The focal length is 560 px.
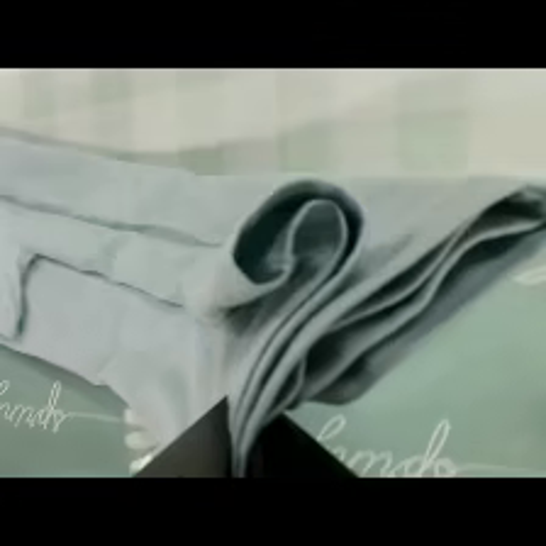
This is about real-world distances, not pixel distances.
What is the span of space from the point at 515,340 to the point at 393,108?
0.495 feet

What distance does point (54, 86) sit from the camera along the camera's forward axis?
1.495 feet

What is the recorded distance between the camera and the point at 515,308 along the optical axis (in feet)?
1.017

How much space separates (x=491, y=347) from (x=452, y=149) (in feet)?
0.374

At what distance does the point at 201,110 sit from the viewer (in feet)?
1.287

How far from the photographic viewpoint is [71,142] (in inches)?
17.66

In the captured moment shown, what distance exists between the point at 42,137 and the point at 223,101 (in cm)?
17.0

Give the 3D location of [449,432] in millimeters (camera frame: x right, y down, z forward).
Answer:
(119, 73, 314)

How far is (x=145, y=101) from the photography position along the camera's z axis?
0.415 m

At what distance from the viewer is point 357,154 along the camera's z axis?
34.5cm

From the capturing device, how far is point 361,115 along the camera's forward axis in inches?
13.43

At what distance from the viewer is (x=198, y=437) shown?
6.08 inches

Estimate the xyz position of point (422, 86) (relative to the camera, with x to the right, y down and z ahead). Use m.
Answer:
(0.107, -0.125, 0.324)

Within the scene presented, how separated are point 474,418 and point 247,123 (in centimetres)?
23.3

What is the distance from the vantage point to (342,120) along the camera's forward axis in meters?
0.347

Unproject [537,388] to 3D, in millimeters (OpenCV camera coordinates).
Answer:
(163, 46, 304)

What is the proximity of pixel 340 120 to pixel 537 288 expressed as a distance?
0.497 ft

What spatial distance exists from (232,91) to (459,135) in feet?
0.494
